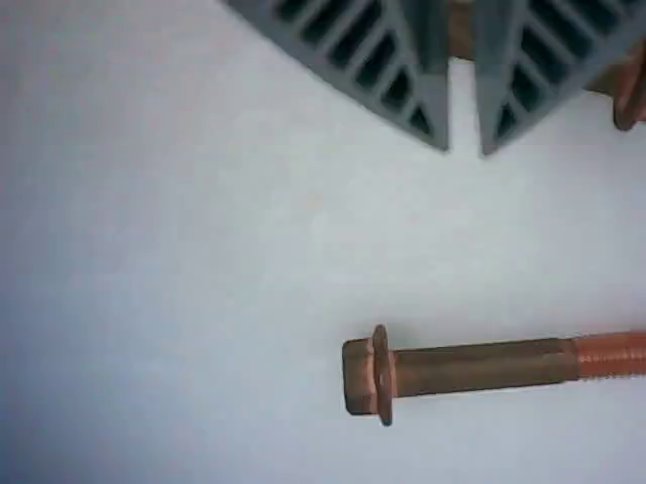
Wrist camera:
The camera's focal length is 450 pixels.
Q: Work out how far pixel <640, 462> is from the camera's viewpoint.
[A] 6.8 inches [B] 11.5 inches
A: [A] 6.8 inches
